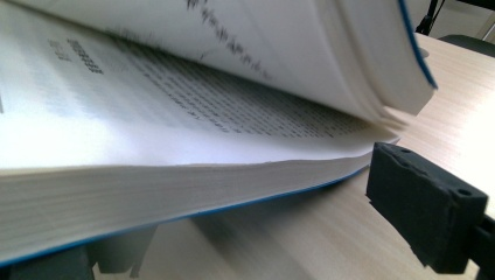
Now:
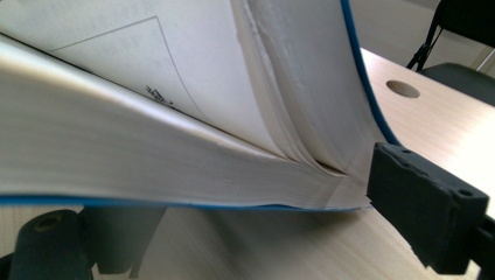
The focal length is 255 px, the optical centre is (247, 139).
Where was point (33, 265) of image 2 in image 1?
on the gripper
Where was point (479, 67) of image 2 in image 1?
[485, 36]
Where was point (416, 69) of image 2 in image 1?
hidden
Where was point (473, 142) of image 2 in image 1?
[494, 97]
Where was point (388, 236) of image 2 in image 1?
hidden
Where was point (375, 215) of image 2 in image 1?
hidden
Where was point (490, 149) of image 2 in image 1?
out of view
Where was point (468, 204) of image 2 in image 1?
on the gripper
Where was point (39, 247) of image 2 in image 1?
on the gripper
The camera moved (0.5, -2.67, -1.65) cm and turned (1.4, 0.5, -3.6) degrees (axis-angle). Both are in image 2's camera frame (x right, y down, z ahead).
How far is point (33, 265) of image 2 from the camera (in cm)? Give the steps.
Match in image 1: it moves with the camera, so can't triangulate
Depth ≈ 5.1 cm
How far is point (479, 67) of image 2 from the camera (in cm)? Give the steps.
Match in image 1: (485, 36)
Lens distortion: small
Without the rotation = (485, 36) rotated by (-1.4, -0.5, 3.6) degrees = (485, 59)
Shift in y = 59 − 67 = -8 px, too small to triangulate
Depth ≈ 109.1 cm
